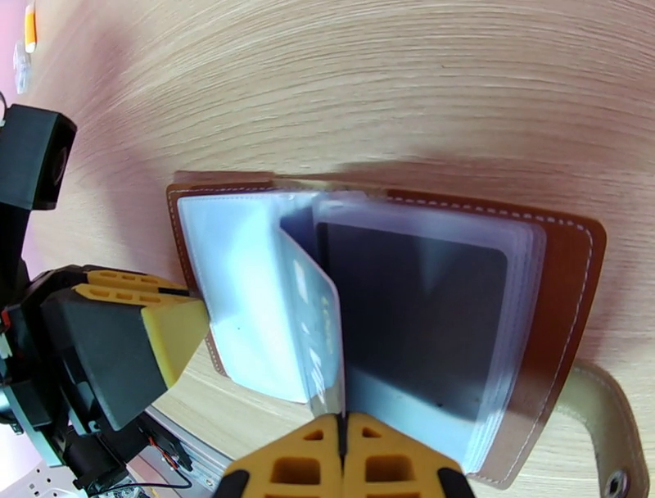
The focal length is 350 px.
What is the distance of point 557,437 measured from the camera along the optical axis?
0.10 m

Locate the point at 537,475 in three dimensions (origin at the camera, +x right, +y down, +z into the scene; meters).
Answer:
(0.089, 0.097, 0.108)

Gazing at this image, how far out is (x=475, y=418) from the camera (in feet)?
0.33

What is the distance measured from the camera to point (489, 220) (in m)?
0.08

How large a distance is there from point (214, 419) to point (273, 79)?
227mm

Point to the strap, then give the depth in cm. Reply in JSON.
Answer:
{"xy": [598, 409], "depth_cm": 8.4}

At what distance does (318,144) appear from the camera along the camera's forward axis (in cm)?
10.1

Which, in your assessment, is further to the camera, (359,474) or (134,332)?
(134,332)

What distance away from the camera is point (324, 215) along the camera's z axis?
0.334ft

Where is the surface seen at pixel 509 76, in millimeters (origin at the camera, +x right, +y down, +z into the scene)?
(43, -45, 68)

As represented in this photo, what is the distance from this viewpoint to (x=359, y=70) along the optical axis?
0.282 ft

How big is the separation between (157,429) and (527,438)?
38.0 centimetres

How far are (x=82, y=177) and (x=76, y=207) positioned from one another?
0.04 metres

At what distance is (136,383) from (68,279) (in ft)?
0.21

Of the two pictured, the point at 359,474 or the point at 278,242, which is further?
the point at 278,242

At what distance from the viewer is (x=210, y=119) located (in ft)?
0.38

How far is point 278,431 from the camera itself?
7.10 inches

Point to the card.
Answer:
(315, 328)

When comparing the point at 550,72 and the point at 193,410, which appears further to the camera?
the point at 193,410
